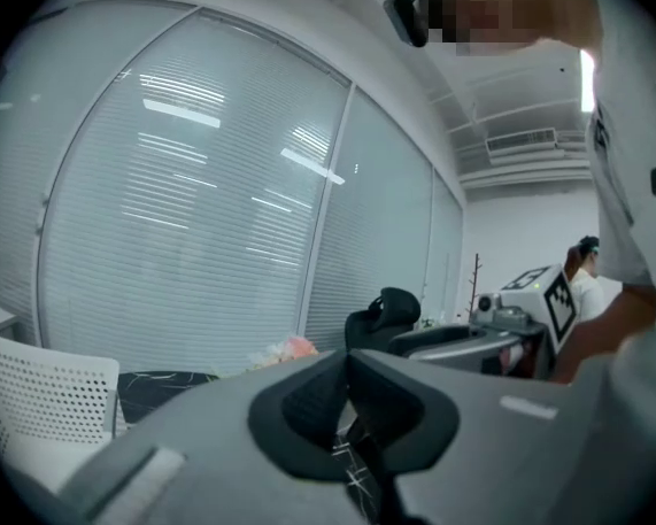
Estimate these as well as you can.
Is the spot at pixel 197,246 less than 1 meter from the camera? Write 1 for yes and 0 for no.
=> 1
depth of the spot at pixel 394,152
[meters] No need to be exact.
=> Around 1.08 meters.
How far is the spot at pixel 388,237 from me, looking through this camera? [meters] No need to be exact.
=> Around 1.05 meters.
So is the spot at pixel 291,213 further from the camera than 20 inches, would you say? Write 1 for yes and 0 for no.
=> 1
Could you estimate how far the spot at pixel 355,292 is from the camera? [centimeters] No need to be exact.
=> Around 91 centimeters.
